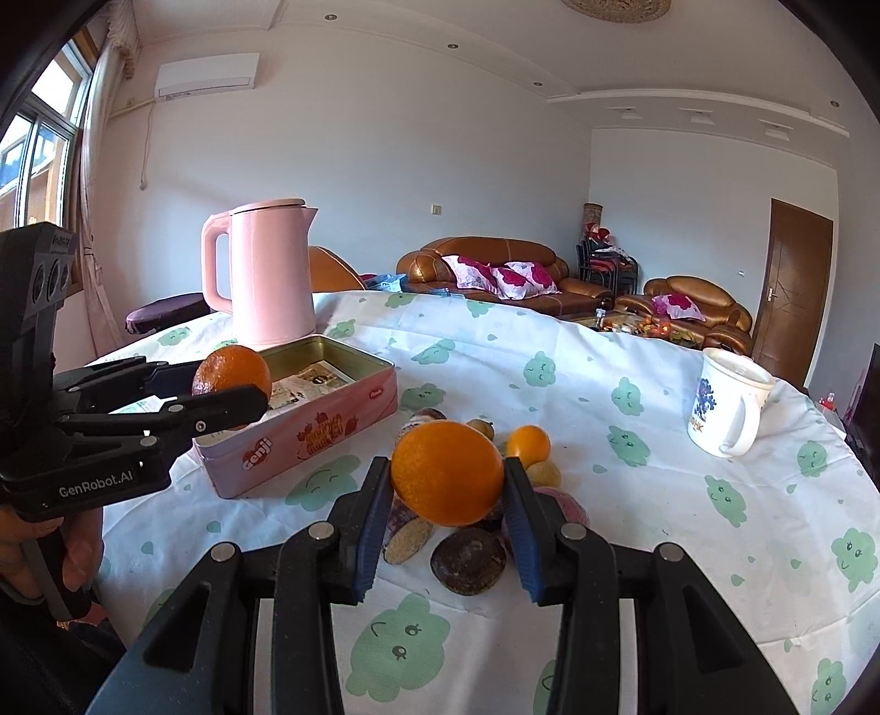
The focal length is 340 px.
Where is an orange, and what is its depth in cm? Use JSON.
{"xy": [447, 472], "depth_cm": 10.0}
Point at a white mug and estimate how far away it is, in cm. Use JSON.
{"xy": [735, 388], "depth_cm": 23.9}
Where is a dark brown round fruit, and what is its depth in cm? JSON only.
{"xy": [468, 559], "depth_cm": 15.9}
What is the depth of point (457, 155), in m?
2.708
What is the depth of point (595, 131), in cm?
344.7
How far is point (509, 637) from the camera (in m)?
0.134
